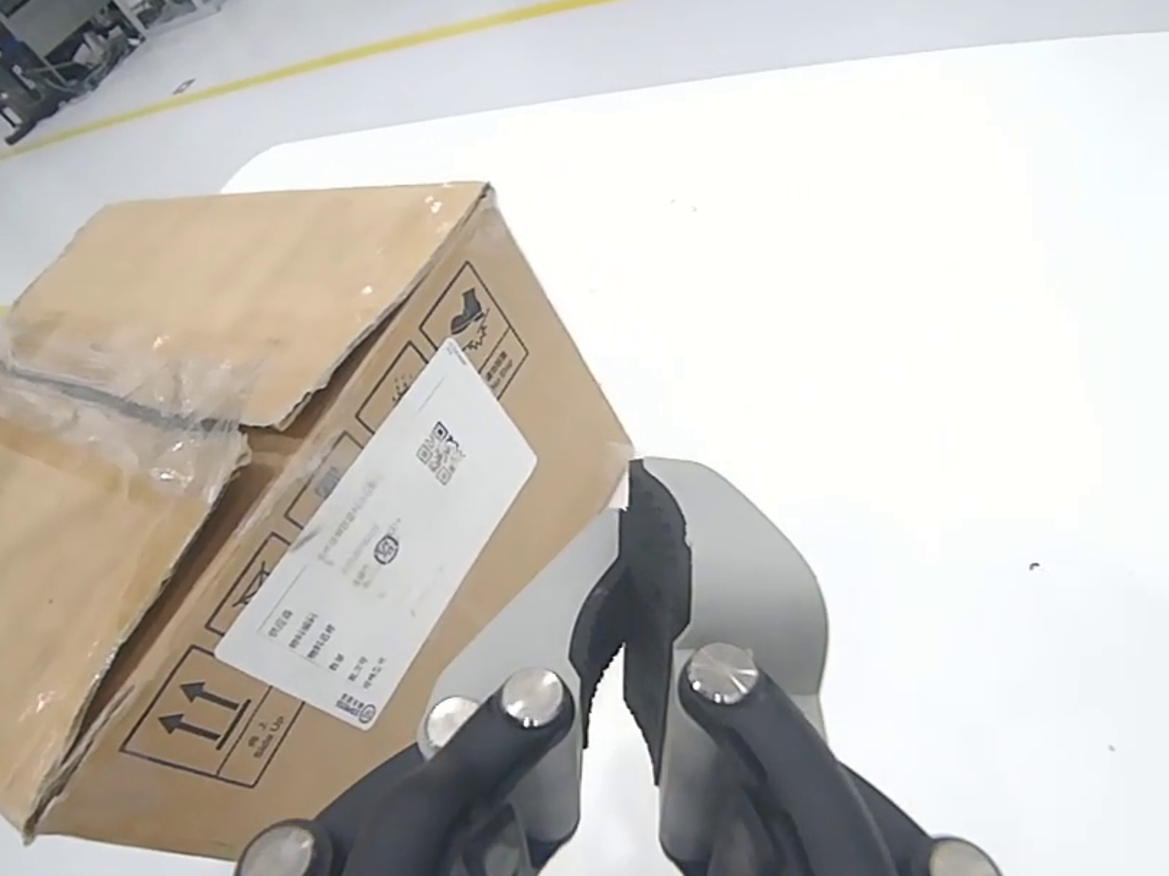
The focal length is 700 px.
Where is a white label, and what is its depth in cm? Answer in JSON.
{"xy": [345, 612], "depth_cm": 22.9}
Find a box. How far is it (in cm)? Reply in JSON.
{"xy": [62, 533], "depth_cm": 22.6}
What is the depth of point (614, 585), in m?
0.111
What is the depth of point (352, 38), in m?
2.803
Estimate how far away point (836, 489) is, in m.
0.320
